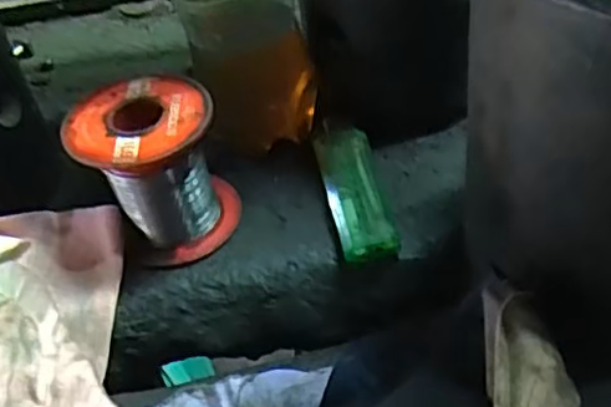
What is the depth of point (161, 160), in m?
0.264
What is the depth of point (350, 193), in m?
0.297
